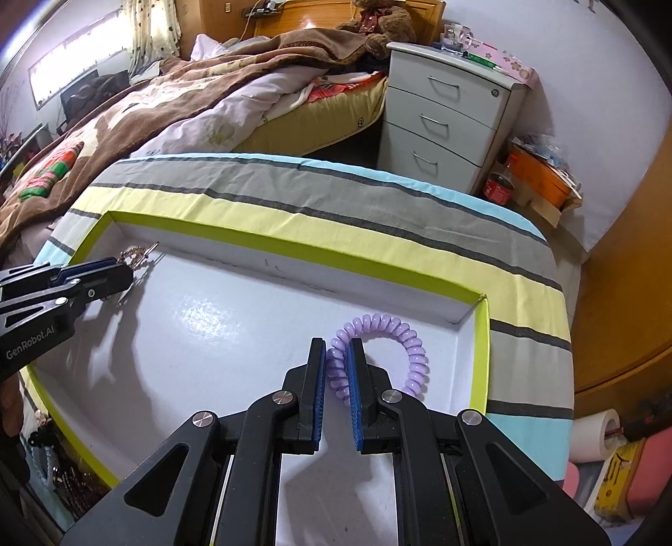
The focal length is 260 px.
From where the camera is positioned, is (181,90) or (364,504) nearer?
(364,504)

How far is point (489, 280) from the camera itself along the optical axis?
158 millimetres

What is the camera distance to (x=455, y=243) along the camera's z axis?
174mm

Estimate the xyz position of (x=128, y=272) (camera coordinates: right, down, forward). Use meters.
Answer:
(-0.139, -0.007, 0.134)

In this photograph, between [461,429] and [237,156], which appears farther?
[237,156]

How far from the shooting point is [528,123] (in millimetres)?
670

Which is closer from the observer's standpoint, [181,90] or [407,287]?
[407,287]

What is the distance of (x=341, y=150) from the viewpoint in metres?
0.911

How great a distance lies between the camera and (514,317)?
0.468 feet

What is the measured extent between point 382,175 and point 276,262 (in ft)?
0.430

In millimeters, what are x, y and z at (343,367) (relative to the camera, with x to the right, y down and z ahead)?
(5, 41, 121)

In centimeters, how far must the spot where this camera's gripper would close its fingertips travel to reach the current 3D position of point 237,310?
6.1

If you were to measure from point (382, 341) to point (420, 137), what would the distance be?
0.830 meters

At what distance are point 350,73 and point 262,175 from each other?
795mm

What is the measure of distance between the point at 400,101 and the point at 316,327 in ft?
2.791

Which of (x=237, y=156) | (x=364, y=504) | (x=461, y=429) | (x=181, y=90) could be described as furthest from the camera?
(x=181, y=90)

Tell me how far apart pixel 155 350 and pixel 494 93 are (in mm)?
832

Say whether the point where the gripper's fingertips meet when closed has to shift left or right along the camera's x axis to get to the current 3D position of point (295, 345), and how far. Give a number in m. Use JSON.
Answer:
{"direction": "left", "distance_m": 0.022}

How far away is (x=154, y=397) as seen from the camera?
0.109 m

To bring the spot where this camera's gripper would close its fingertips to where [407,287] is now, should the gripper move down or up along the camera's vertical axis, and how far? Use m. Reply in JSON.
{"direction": "up", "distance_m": 0.034}

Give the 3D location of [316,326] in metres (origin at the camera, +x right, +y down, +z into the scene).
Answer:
(-0.009, 0.024, 0.137)

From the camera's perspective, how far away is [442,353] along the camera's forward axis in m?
0.130

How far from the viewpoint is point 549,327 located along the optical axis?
0.138 meters

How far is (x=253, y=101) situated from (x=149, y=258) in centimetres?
52.1

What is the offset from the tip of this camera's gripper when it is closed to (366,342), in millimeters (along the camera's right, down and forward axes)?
(16, -5, 4)

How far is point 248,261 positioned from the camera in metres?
0.147

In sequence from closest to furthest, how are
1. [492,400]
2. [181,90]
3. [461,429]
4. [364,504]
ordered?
[461,429], [364,504], [492,400], [181,90]
